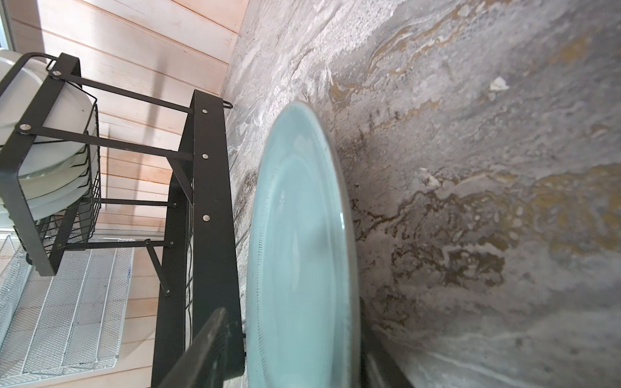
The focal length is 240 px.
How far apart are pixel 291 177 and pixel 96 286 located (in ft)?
2.581

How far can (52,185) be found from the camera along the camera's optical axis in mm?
253

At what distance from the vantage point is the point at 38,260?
302 millimetres

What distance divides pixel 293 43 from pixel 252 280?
24.4cm

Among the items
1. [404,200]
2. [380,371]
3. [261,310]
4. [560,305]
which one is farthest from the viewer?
[261,310]

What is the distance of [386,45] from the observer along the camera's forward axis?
0.521 feet

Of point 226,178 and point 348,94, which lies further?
point 226,178

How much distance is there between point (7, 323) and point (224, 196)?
0.746 metres

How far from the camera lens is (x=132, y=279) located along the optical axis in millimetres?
774

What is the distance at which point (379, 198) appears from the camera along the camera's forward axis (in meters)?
0.151

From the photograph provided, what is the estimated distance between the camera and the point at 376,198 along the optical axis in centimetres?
15.2

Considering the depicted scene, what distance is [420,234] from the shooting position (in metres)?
0.129

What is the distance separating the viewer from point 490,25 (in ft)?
0.375

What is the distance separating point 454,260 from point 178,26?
0.572m

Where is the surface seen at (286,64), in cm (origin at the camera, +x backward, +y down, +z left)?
(-27.2, -14.3, 3.0)

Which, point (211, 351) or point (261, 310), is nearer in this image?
point (211, 351)

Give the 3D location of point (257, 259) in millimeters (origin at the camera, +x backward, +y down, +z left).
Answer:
(-227, 59, 53)

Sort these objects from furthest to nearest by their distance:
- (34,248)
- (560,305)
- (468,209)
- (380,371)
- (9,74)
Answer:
(34,248)
(9,74)
(468,209)
(560,305)
(380,371)

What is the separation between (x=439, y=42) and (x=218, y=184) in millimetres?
271

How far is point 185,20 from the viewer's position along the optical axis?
1.425 feet

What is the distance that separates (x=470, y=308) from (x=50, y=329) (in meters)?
0.871

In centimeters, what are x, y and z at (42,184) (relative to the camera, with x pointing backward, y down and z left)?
(-24.1, -1.0, 31.2)

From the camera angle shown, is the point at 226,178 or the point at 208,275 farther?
the point at 226,178
